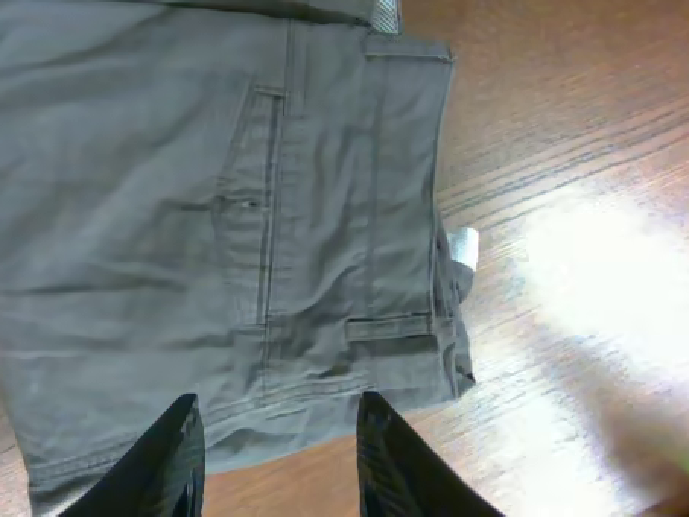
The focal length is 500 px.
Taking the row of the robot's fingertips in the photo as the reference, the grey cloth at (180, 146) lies above it.
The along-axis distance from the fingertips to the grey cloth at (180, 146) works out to 199 millimetres.
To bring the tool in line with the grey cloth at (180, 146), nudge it left.
